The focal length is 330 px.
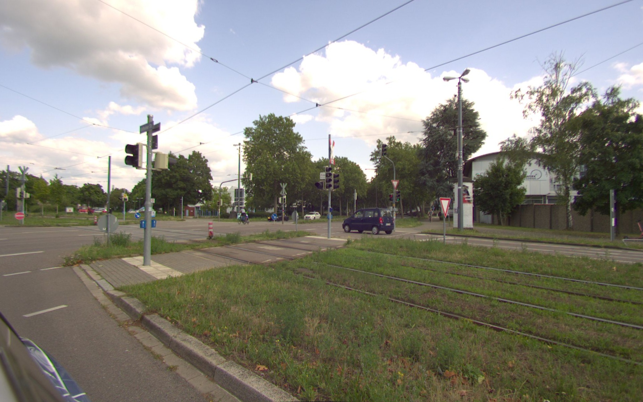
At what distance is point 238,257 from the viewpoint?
10.2 m

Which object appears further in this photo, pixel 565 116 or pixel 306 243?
pixel 565 116

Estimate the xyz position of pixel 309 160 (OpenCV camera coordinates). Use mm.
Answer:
(-1244, -7370, 64563)

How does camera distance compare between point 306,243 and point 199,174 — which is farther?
point 199,174

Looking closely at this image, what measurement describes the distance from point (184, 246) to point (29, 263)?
4859 mm

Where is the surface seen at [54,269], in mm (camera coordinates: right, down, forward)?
(-6140, 1582, 7824)

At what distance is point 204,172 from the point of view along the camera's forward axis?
66.7 meters

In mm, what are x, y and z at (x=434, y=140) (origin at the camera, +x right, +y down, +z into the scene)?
(17044, -8287, 48210)

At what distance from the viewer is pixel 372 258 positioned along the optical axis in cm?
999

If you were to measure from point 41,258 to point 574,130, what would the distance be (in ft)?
102

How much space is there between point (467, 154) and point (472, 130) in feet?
11.4

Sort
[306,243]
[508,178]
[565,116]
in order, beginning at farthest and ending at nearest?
1. [508,178]
2. [565,116]
3. [306,243]

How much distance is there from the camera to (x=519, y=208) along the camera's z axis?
35.2m

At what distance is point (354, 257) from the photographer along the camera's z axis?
10409 mm

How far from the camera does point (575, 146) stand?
25.3 m

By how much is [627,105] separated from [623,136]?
4.34 metres

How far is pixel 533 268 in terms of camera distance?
27.4 ft

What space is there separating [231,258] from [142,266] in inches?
100

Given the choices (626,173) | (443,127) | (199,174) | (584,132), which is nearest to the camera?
(626,173)

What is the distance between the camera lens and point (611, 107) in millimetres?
21294

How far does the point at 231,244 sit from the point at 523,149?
25628mm

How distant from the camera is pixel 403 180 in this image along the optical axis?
5038 cm

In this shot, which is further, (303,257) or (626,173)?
(626,173)
